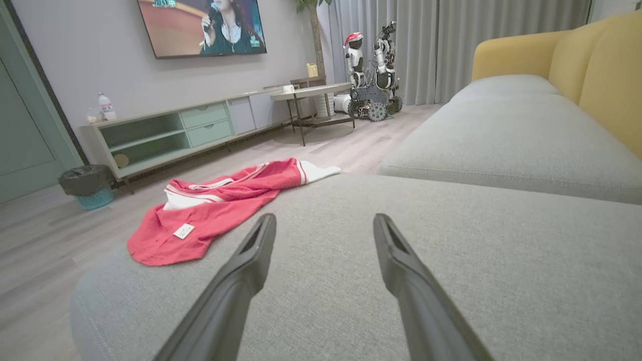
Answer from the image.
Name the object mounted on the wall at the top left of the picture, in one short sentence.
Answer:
It is a television that is switched on.
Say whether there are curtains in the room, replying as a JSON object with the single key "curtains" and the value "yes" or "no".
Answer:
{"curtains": "yes"}
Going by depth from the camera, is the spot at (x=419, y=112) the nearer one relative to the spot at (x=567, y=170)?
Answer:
Nope
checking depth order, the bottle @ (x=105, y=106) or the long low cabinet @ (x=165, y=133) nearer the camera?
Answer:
The bottle is the nearer one.
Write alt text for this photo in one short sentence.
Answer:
A living room seen from behind two dark gripper fingers, with a grey and yellow sofa and a red and white garment lying on the grey upholstery.
